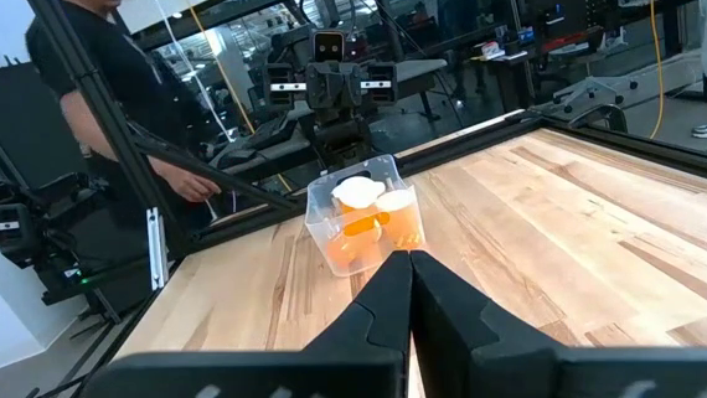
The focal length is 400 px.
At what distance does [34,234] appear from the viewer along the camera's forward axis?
751mm

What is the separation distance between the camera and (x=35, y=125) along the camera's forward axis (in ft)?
7.66

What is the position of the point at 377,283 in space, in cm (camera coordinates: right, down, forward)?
(0.5, 1.8, 8.3)

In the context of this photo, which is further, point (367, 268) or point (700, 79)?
point (700, 79)

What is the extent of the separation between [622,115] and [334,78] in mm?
467

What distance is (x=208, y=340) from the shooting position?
0.48 metres

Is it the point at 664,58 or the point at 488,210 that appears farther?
the point at 664,58

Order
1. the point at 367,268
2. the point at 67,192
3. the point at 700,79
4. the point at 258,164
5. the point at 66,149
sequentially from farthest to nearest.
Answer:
the point at 700,79 > the point at 66,149 > the point at 258,164 > the point at 67,192 > the point at 367,268

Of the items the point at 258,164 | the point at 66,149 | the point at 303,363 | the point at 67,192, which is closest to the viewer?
the point at 303,363

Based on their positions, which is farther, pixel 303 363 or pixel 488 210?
pixel 488 210

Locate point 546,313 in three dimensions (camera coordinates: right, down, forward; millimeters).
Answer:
(162, 96, 328)

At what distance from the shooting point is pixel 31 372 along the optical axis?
101.85 inches

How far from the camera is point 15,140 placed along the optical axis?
7.682 feet

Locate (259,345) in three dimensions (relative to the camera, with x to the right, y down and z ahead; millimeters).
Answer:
(-99, 156, 433)

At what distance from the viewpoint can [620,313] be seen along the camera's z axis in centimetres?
30.0

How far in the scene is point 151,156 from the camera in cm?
75.2

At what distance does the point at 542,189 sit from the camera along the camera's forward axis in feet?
1.73

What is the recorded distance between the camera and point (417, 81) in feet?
3.62

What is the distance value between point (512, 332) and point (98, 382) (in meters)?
0.05

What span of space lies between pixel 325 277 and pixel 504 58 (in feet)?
7.71

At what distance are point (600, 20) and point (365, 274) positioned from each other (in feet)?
8.04

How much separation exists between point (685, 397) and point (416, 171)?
2.444ft

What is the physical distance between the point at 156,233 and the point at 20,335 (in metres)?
2.82
